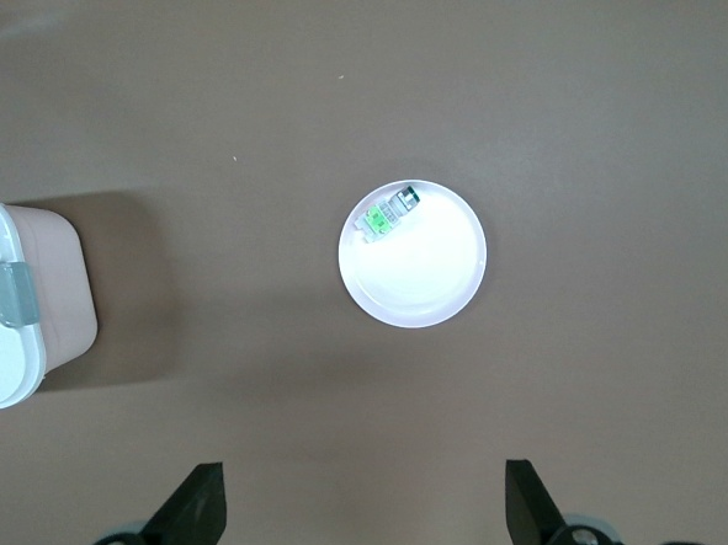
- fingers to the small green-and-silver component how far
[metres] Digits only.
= 0.441
